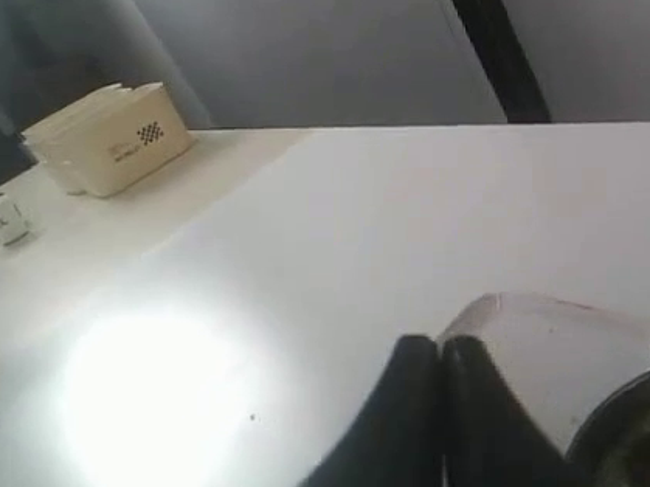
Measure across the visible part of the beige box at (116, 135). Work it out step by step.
Actual span ~ 31.8 cm
Edge pixels: (50, 173), (172, 104)
Span in pixels = sqrt((172 - 50)**2 + (173 - 104)**2) = 140 px
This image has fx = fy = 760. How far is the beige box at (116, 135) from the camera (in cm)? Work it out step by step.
Distance = focal length * actual span / span in pixels = 760 * 31.8 / 140 = 172.6 cm
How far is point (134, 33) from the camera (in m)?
2.605
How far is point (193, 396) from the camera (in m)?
0.733
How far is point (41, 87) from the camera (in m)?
3.491
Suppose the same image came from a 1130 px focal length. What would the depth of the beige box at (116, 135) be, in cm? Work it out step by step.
Distance = focal length * actual span / span in pixels = 1130 * 31.8 / 140 = 256.7 cm
